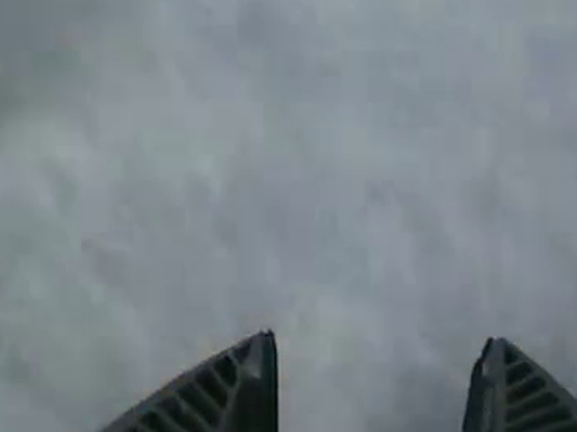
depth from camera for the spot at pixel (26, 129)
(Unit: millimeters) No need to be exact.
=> 239
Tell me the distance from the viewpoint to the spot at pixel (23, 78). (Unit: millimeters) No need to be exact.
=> 251
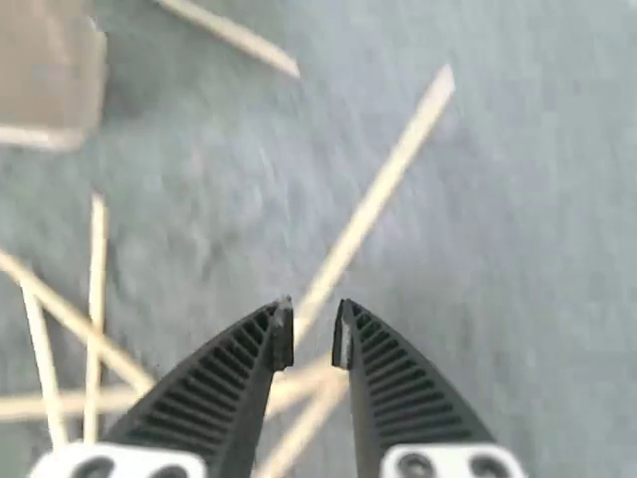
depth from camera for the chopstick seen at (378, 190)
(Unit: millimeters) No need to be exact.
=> 246
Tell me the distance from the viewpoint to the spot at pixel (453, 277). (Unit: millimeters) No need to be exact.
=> 244
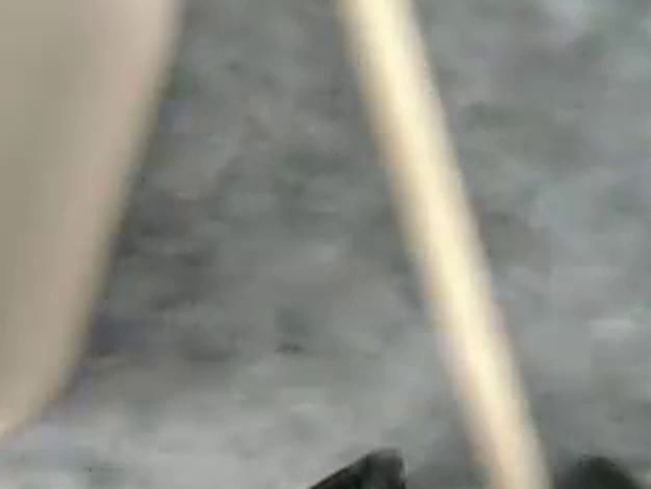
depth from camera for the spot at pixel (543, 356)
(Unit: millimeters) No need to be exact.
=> 106
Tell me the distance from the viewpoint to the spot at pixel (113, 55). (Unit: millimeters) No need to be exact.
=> 104
